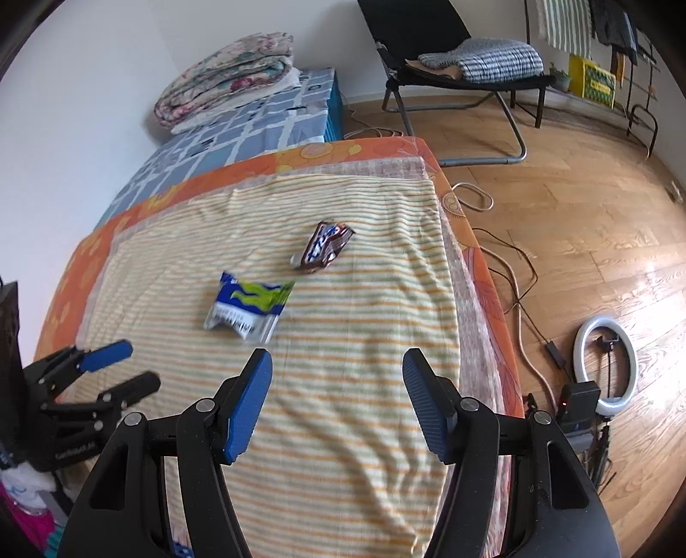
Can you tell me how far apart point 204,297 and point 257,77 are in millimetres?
1123

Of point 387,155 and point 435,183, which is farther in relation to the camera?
point 387,155

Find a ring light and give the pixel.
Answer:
(607, 365)

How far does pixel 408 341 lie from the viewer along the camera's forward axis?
22.0cm

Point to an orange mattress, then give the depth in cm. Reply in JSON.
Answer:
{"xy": [485, 275], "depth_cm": 25.3}

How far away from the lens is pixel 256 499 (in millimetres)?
162

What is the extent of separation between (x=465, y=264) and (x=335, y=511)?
0.265m

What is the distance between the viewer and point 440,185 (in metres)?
0.349

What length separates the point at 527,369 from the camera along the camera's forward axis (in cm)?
43.5

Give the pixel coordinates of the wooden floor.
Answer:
(579, 215)

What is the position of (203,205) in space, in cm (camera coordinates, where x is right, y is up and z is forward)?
(-22.7, 13.4, 39.4)

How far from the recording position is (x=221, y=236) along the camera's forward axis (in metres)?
0.343

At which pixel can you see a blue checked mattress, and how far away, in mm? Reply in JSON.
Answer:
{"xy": [240, 133], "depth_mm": 687}

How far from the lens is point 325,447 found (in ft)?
0.593

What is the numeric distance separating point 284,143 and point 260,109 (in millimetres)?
472

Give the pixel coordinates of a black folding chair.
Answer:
(423, 27)

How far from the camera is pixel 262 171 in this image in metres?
0.451

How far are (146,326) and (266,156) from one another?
0.396m

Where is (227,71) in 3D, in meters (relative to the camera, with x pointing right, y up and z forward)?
(-0.491, 0.955, 0.812)

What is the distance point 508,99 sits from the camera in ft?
3.688

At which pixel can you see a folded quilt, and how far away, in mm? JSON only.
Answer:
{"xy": [227, 77], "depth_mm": 843}

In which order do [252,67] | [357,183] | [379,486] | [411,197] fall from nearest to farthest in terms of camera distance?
1. [379,486]
2. [411,197]
3. [357,183]
4. [252,67]

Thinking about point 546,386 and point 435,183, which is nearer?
point 435,183
